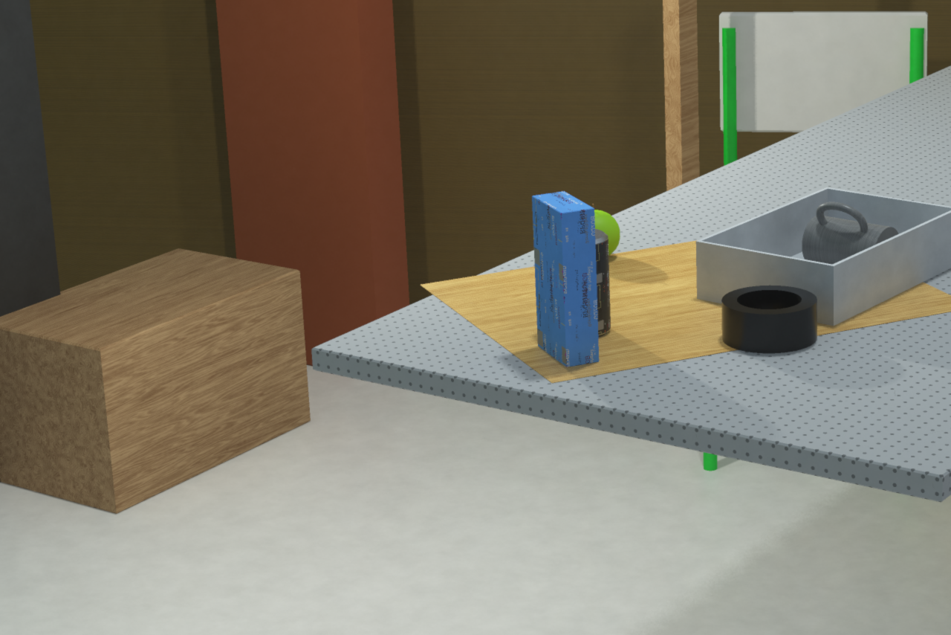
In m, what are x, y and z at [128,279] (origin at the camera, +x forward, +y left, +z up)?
(4.922, 0.734, 0.081)

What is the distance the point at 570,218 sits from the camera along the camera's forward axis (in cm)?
264.0

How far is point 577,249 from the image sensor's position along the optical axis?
265.4cm

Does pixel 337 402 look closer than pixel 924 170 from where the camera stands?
No

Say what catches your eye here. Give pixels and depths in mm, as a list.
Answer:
- mug (840,235): 2955 mm

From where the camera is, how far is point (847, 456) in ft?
7.853

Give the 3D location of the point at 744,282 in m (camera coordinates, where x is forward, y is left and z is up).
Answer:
(2.862, -0.330, 0.042)

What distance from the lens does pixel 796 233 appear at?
10.044 ft

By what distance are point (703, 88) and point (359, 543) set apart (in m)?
1.588

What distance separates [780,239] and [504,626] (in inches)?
48.55

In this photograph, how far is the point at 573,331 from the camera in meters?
2.682

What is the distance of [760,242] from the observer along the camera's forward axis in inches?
118.04

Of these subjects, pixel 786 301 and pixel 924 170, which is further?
pixel 924 170

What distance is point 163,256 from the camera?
5.076 m

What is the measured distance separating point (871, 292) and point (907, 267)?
85mm

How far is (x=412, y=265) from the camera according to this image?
18.772 ft

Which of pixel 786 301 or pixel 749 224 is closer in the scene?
pixel 786 301

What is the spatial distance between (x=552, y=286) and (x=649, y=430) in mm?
247
